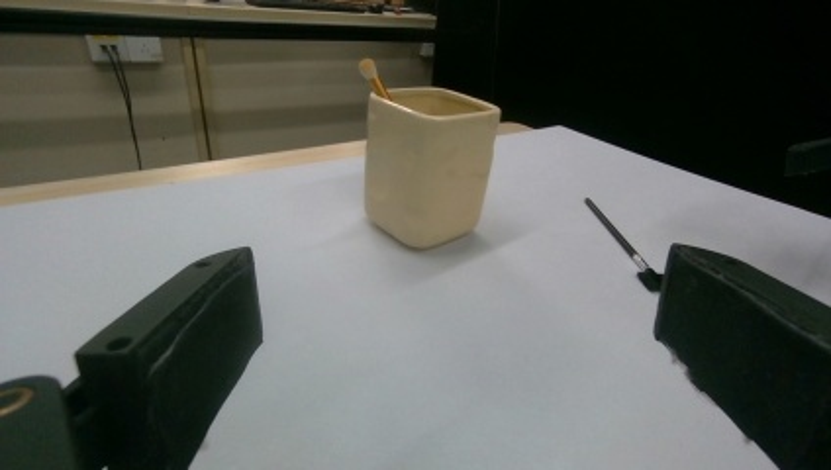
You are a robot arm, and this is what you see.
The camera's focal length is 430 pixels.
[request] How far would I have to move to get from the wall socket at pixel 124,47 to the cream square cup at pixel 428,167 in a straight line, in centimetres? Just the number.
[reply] 125.0
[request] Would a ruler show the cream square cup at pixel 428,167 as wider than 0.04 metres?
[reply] Yes.
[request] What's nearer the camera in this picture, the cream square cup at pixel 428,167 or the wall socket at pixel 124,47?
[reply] cream square cup
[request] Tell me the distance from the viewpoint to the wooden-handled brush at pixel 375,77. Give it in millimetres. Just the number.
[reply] 320
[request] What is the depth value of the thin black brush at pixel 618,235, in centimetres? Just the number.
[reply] 39.7
